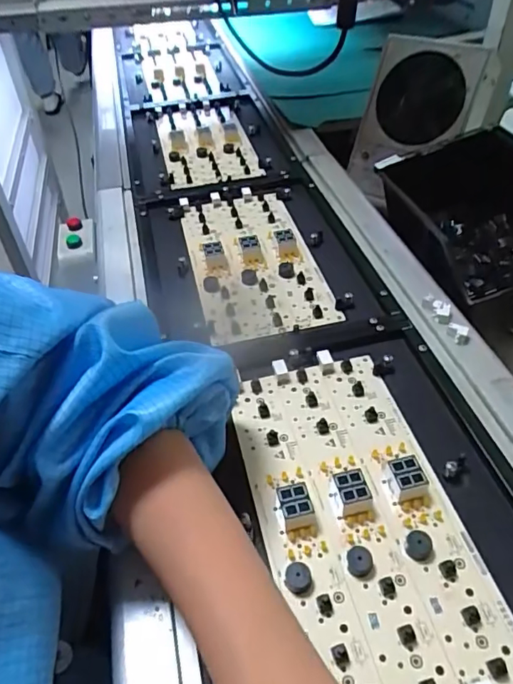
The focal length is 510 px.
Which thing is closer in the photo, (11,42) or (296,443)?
(296,443)

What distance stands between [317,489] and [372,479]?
0.041m

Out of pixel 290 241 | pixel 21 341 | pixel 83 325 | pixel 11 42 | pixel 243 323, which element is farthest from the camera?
pixel 11 42

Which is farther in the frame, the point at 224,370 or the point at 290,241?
the point at 290,241

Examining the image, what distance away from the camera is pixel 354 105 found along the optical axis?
1.040 meters

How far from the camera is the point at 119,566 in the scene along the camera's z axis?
32.1 cm

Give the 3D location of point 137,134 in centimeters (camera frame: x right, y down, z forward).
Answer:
(-19.6, -34.1, 84.0)

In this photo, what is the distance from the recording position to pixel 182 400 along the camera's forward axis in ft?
0.923

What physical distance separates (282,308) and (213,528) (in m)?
0.289

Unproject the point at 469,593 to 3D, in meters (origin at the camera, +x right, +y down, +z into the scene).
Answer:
(0.131, 0.155, 0.315)

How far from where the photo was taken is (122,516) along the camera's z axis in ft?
0.984

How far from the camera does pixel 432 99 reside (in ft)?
2.227

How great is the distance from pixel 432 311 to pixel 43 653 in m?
0.395

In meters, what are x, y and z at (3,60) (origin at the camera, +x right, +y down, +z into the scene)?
(-0.636, -0.708, 1.285)

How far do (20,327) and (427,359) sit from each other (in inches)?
13.14

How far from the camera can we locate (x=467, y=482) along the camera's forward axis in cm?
37.0

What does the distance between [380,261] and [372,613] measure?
14.54 inches

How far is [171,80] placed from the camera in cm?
103.7

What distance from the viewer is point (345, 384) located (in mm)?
439

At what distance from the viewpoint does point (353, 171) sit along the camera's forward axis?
29.11 inches

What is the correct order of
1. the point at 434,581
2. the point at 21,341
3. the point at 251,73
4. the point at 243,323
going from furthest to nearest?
the point at 251,73 > the point at 243,323 > the point at 434,581 > the point at 21,341

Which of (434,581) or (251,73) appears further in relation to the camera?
(251,73)

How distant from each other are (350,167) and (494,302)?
332 mm
